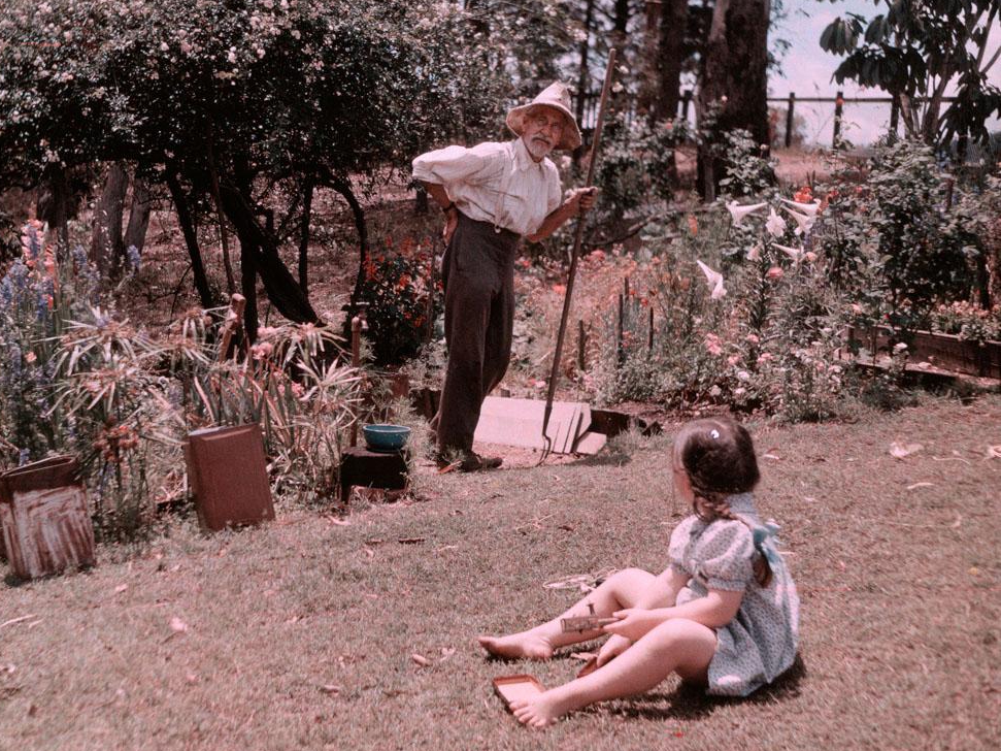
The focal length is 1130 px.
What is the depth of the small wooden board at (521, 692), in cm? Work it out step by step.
Endpoints: (501, 701), (536, 678)
True span ≈ 12.4 cm
Span in the image = sqrt((536 - 501)^2 + (701 - 678)^2) = 42 px
Distance = focal length * true span / span in the image = 1130 * 12.4 / 42 = 333.6 cm
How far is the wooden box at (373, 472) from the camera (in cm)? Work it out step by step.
Endpoints: (339, 474), (407, 474)
True span ≈ 35.3 cm
Span in the image = 407 - 339 = 68 px
Distance = focal length * true span / span in the image = 1130 * 35.3 / 68 = 586.6 cm
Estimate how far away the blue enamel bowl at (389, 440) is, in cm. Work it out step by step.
Endpoints: (363, 433), (410, 435)
True span ≈ 24.4 cm
Span in the image = sqrt((410 - 363)^2 + (435 - 433)^2) = 47 px
Distance = focal length * true span / span in the image = 1130 * 24.4 / 47 = 586.6 cm
